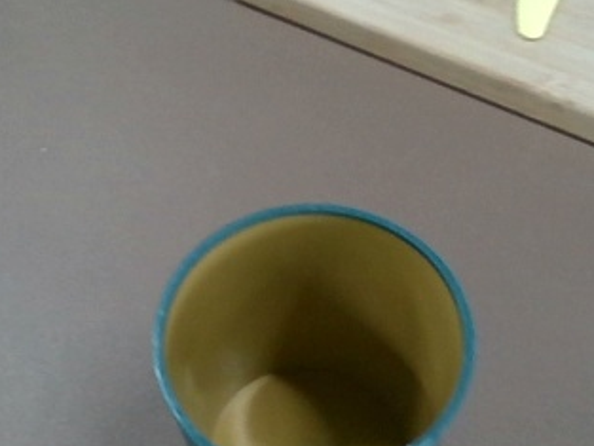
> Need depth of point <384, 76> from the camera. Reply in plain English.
Relative to the camera, point <384, 76> sits at a depth of 39.1 centimeters.
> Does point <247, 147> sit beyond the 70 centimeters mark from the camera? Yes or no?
No
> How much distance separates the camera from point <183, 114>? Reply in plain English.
The distance between the camera and point <183, 114> comes out to 37.4 centimeters.
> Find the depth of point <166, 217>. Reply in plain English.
The distance from the camera to point <166, 217> is 33.4 centimeters.
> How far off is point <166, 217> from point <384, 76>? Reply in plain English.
The Euclidean distance from point <384, 76> to point <166, 217> measures 13.9 centimeters.
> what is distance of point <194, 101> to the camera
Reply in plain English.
The z-distance from the camera to point <194, 101> is 38.0 centimeters.
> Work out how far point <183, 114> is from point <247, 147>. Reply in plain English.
The segment joining point <183, 114> and point <247, 147> has a length of 4.0 centimeters.
